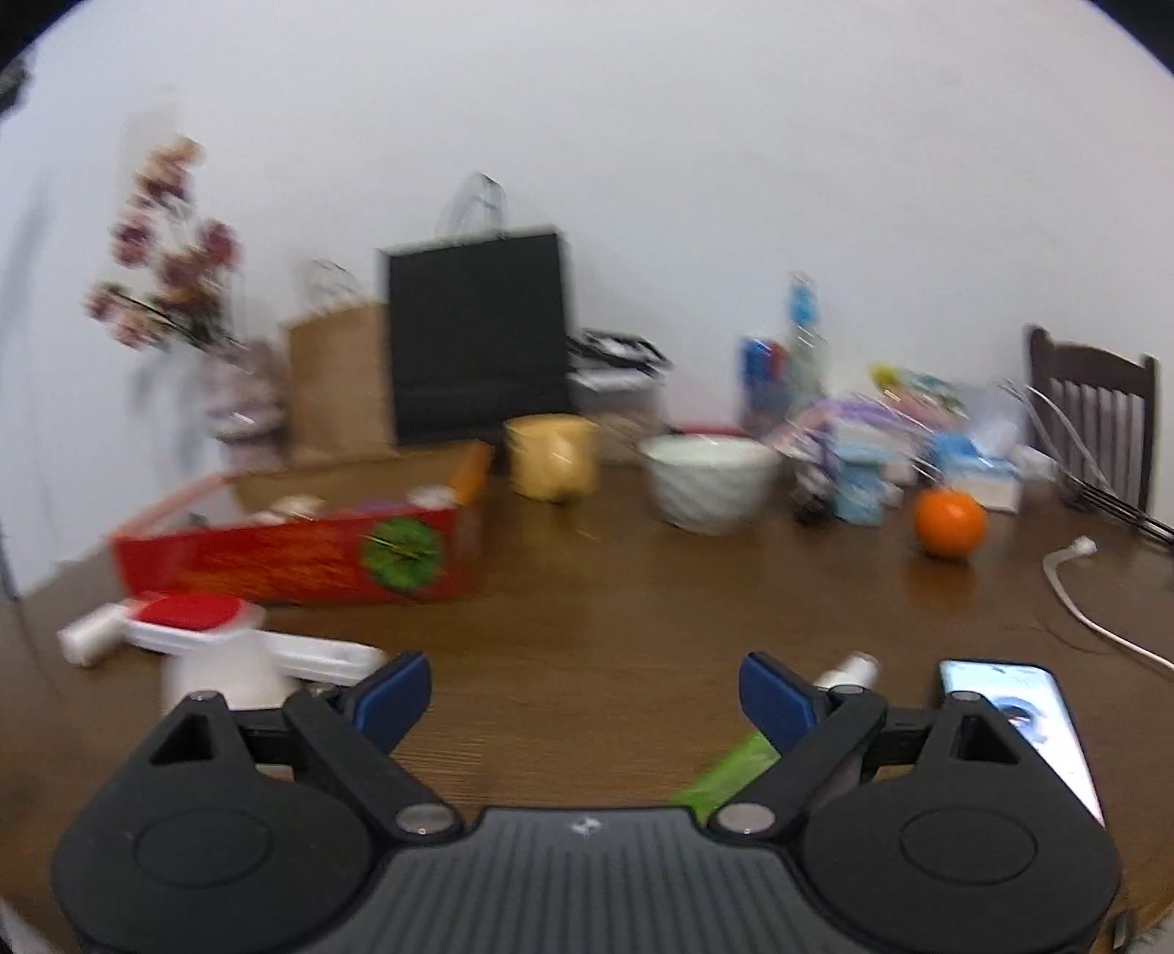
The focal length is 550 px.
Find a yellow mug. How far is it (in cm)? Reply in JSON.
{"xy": [555, 456], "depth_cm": 55.2}
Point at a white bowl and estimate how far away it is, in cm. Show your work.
Location: (709, 481)
Edges: (649, 482), (770, 487)
Apparent size = sqrt((770 - 649)**2 + (487 - 482)**2) = 121 px
True size ~ 10.7 cm
Distance from the camera = focal length * true size / apparent size = 550 * 10.7 / 121 = 48.6 cm
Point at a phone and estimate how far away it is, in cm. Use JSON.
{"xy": [1028, 720], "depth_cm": 18.3}
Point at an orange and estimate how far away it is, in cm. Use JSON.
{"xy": [949, 523], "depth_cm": 36.7}
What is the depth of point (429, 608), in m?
0.37
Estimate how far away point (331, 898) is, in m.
0.04
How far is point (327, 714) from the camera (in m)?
0.08
